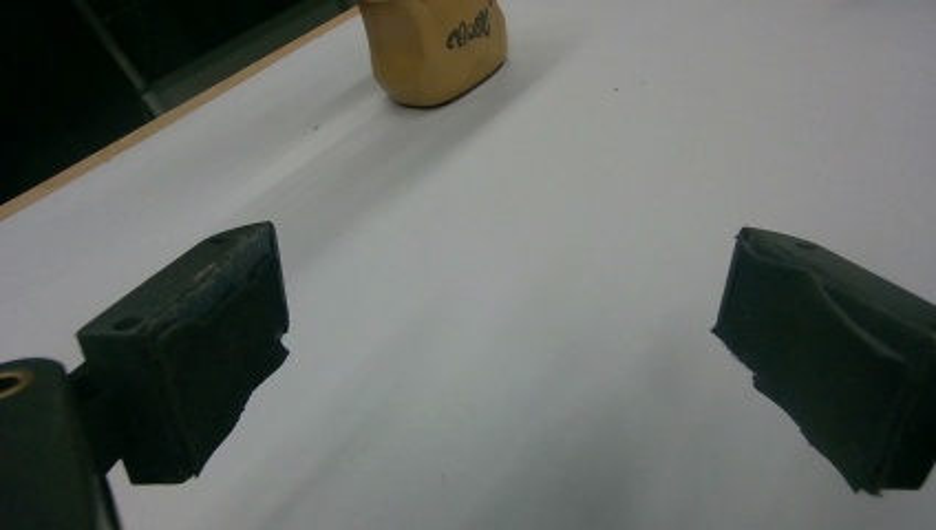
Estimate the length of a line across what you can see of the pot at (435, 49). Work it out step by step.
Physical span ≈ 8.0 cm
Edge pixels: (371, 54), (506, 54)
Span in the image = 506 - 371 = 135 px
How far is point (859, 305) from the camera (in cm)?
6.6
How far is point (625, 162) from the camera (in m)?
0.21
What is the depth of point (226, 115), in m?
0.35
